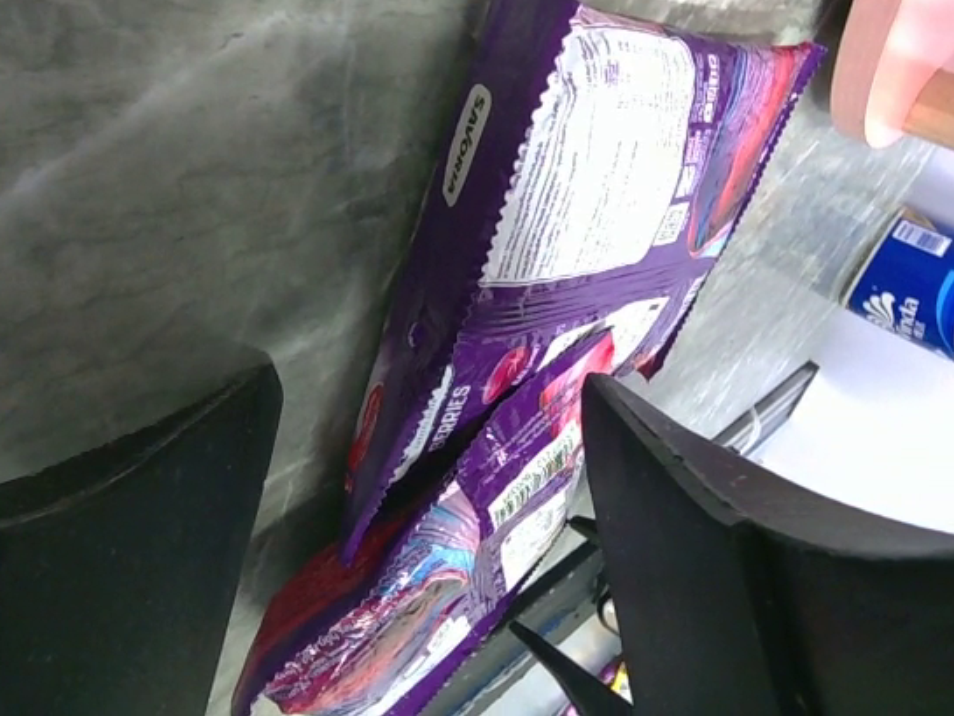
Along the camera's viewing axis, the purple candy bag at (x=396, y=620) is 0.180 m out.
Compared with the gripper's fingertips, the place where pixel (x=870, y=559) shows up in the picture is lower.
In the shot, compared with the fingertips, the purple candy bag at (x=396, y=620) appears lower.
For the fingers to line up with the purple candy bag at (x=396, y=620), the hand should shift 0.008 m left.
